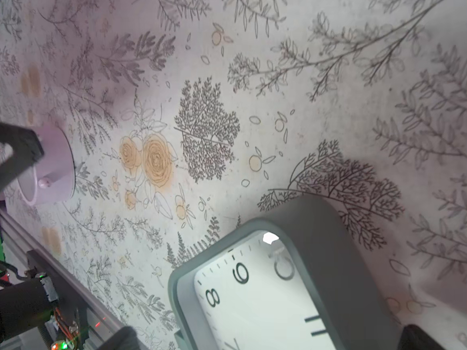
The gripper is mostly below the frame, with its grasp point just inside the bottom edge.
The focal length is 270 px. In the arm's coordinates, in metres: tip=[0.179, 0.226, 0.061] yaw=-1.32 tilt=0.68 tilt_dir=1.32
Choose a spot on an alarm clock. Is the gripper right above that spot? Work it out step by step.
Alarm clock: at (289, 321)
Going straight down, the gripper lands at: (332, 282)
Error right in the image ≈ -0.019 m
Error up in the image ≈ -0.023 m
Image right, in the arm's axes = (cos(yaw), sin(yaw)) = (cos(-1.32), sin(-1.32)) = (0.248, -0.969)
Image up, in the arm's axes = (-sin(yaw), cos(yaw)) = (0.969, 0.248)
Move = error right × image right + error up × image up = -0.019 × (0.248, -0.969) + (-0.023) × (0.969, 0.248) = (-0.027, 0.013) m
New position = tip + move = (0.179, 0.226) + (-0.027, 0.013) = (0.152, 0.239) m
Distance to move = √((-0.027)² + 0.013²) = 0.030 m
Lined up (within 0.02 m)? 0.030 ≥ 0.02, so no
